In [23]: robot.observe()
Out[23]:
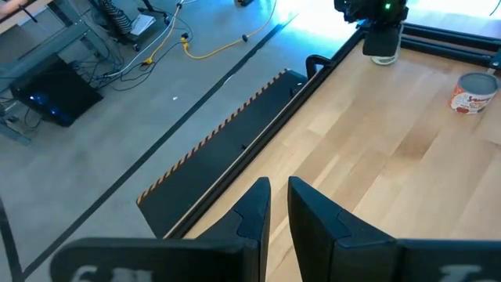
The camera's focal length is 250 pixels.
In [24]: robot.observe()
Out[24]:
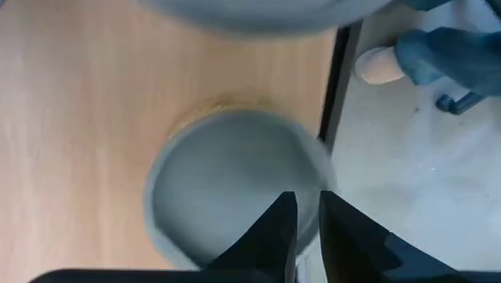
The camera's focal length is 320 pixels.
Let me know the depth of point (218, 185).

13.7 centimetres

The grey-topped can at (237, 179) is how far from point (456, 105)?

117.5 centimetres

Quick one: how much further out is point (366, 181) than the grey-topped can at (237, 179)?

101.1 centimetres

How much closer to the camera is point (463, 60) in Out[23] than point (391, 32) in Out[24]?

39.2 centimetres

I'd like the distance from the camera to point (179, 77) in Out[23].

240.3 centimetres

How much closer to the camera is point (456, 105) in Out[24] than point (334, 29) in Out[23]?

112.2 centimetres

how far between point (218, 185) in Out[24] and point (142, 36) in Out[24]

6.4 centimetres

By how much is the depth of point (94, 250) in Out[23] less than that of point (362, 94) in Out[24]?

101.1 centimetres

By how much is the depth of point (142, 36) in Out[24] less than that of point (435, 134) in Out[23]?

38.9 centimetres

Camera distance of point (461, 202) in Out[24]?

125.1 centimetres

